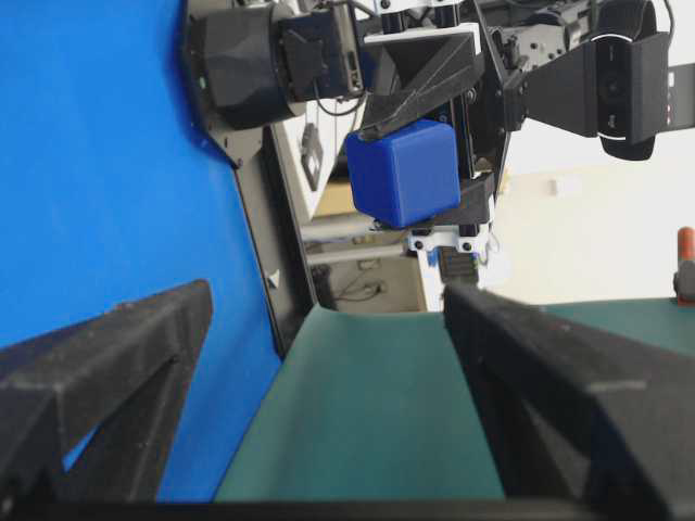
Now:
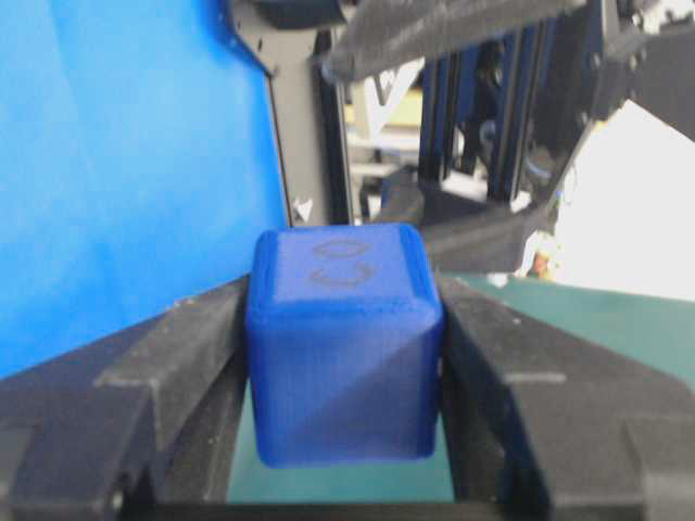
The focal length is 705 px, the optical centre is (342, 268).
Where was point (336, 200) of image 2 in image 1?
[295, 271]
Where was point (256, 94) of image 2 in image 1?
[226, 183]
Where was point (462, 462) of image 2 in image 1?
on the gripper
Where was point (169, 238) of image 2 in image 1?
hidden
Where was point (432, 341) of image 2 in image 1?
moved
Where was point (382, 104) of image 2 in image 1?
[314, 190]
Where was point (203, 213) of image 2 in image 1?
hidden
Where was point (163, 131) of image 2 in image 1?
[164, 216]
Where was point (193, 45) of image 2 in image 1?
[176, 147]
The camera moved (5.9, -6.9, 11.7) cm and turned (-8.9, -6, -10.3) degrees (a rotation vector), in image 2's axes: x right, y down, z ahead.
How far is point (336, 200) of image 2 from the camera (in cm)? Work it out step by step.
Match in image 1: (295, 271)
Lens distortion: small
Corrected for the turn = (295, 271) rotated by (8.9, 6, 10.3) degrees = (379, 159)
Parallax in x = 379 - 336 = 43 px
Pixels from centre = 379 - 342 = 37 px
Depth = (focal length × move right - pixels from centre × move ahead) / parallax = (705 × 5.9 - 37 × 11.7) / 43 = (4159.5 - 432.9) / 43 = 3726.6 / 43 = 86.7 cm
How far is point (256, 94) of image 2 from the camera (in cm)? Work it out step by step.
Match in image 1: (226, 183)
Lens distortion: small
Corrected for the turn = (226, 183) rotated by (8.9, 6, 10.3) degrees = (325, 57)
Parallax in x = 325 - 256 = 69 px
Pixels from centre = 325 - 342 = -17 px
Depth = (focal length × move right - pixels from centre × move ahead) / parallax = (705 × 5.9 - (-17) × 11.7) / 69 = (4159.5 - (-198.9)) / 69 = 4358.4 / 69 = 63.2 cm
